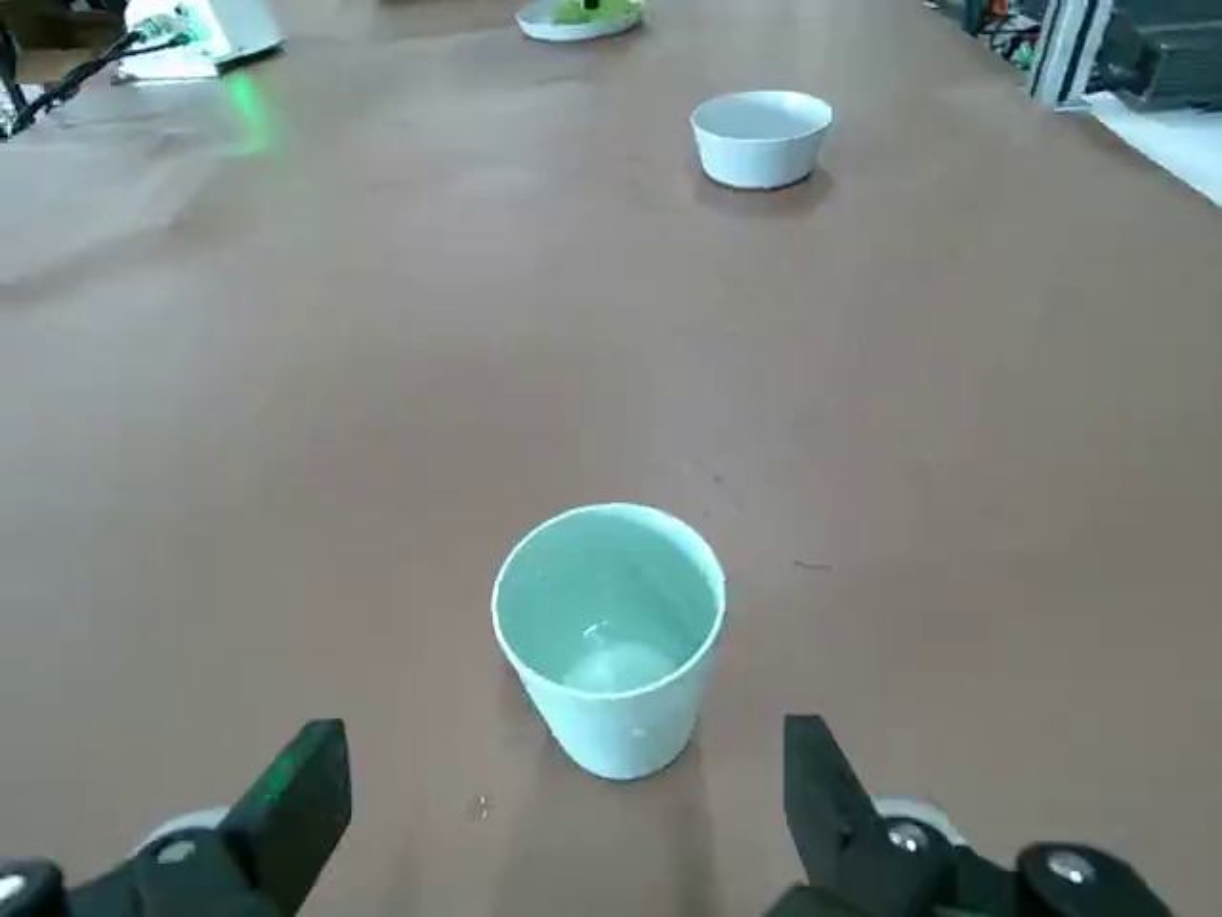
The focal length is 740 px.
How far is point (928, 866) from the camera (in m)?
0.089
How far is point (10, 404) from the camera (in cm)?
49.0
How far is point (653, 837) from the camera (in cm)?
26.2
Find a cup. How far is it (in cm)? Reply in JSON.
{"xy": [608, 597], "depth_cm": 29.9}
